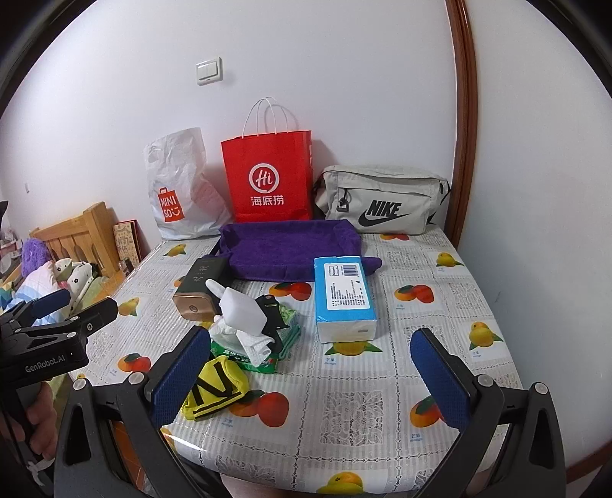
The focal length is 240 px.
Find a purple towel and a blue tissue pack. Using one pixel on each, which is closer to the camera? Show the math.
Purple towel: at (272, 251), depth ≈ 58.1 cm
Blue tissue pack: at (345, 312), depth ≈ 33.6 cm
Compare the depths: 33.6 < 58.1
Answer: blue tissue pack
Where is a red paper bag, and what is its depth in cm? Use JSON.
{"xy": [268, 168], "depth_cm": 58.6}
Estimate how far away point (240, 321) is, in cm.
28.4
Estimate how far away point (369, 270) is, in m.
0.48
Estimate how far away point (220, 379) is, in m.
0.28
